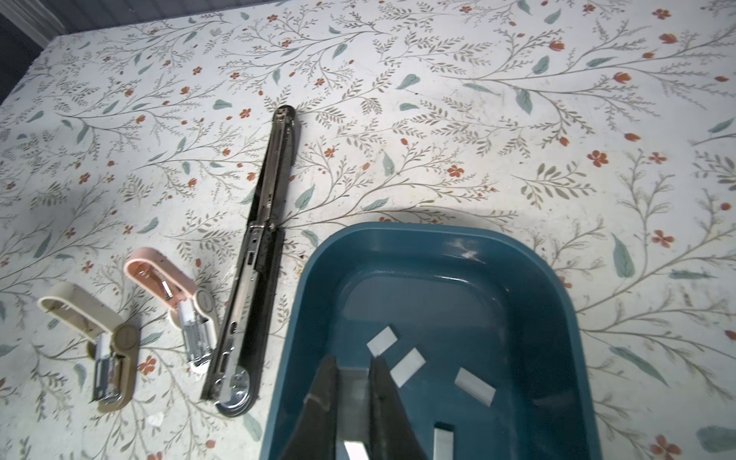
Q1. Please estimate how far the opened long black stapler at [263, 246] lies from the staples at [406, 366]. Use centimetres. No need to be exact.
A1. 16 cm

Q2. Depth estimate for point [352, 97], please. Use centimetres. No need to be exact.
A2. 33 cm

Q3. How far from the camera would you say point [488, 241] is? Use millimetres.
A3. 174 mm

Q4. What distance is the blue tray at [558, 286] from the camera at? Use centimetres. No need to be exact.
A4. 15 cm

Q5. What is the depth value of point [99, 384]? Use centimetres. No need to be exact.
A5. 22 cm

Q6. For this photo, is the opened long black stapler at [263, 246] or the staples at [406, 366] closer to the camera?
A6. The staples

